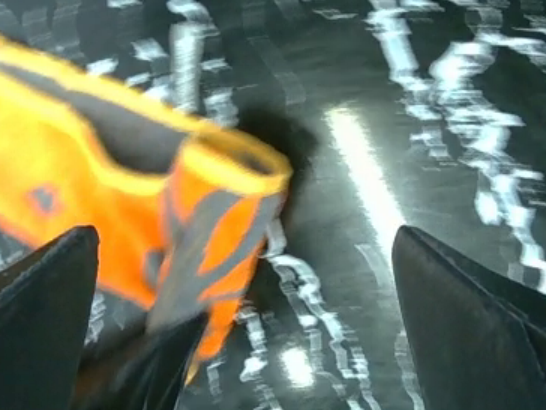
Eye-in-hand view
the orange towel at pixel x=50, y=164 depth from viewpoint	395mm
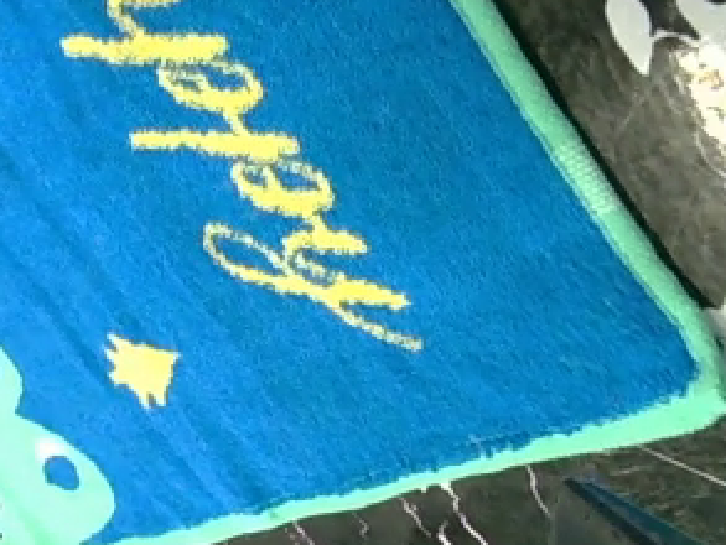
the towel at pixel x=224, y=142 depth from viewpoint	226mm
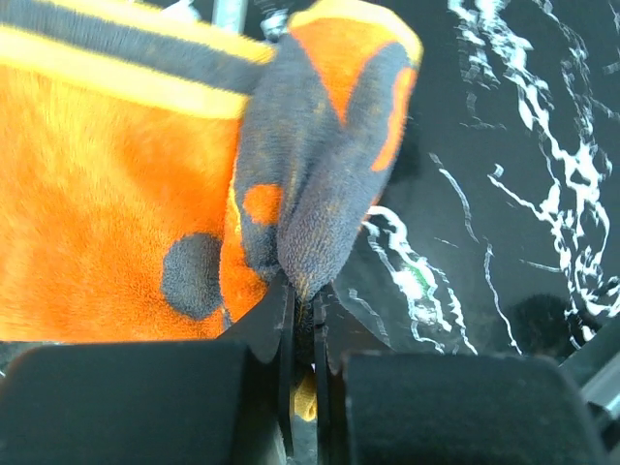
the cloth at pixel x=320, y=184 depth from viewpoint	127mm
